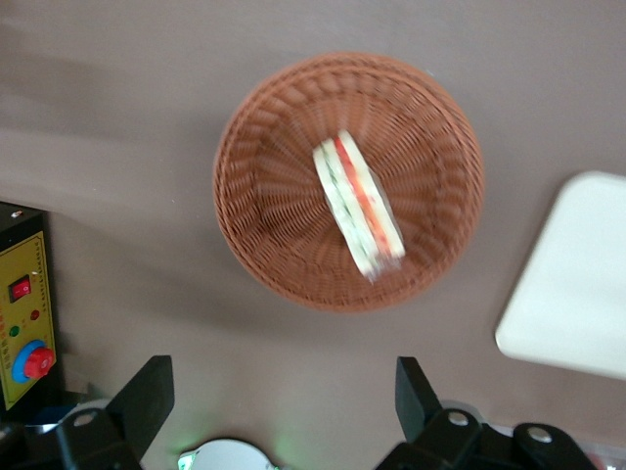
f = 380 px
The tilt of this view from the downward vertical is 23 deg.
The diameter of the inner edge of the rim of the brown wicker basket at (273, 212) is 0.274 m.
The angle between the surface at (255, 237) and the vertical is 31 deg.
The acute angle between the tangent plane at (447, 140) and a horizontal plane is 64 deg.
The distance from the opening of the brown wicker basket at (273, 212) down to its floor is 0.044 m.
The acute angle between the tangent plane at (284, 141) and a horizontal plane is 2 deg.
